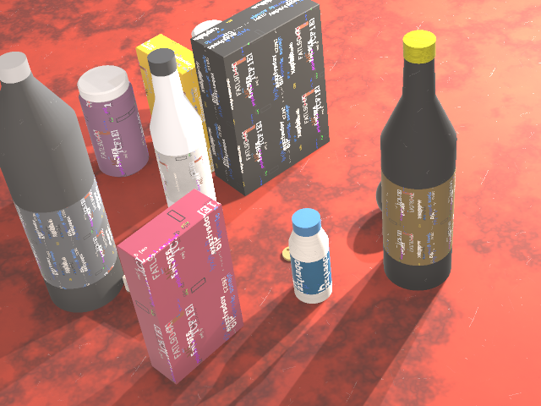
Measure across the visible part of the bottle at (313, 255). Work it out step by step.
Physical size ≈ 4.1 cm
Endpoints: (290, 257), (329, 254)
Apparent size = √((329 - 290)² + (257 - 254)²) = 39 px
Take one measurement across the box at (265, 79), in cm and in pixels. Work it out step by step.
Physical size ≈ 21.6 cm
Endpoints: (252, 6), (282, 171)
Apparent size = √((282 - 252)² + (171 - 6)²) = 168 px
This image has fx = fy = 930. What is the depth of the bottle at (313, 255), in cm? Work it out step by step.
Depth = focal length · physical size / apparent size = 930 · 4.1 / 39 = 97.8 cm
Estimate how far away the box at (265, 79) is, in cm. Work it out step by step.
Depth = focal length · physical size / apparent size = 930 · 21.6 / 168 = 119.6 cm
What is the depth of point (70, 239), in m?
0.975
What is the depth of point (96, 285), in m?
1.030
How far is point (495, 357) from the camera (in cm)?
94.5
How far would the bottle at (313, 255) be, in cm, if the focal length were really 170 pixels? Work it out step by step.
Depth = focal length · physical size / apparent size = 170 · 4.1 / 39 = 17.9 cm
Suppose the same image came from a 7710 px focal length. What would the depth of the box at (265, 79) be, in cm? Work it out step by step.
Depth = focal length · physical size / apparent size = 7710 · 21.6 / 168 = 991.3 cm
